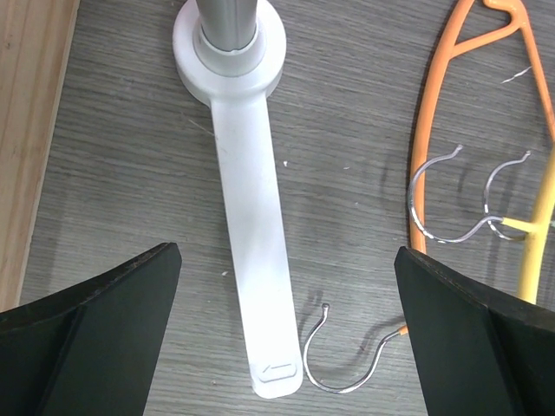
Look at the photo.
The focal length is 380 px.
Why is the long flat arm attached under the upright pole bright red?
It isn't red; the long flat arm is white.

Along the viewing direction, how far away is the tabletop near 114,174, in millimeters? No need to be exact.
About 210 millimetres.

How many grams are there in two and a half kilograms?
2,500 grams

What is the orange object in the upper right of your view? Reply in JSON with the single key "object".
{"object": "clothes hanger"}

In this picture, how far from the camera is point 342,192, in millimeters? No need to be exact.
About 223 millimetres.

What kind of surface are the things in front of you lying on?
A grey wood-grain surface

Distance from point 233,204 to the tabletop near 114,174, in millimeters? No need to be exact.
About 71 millimetres.

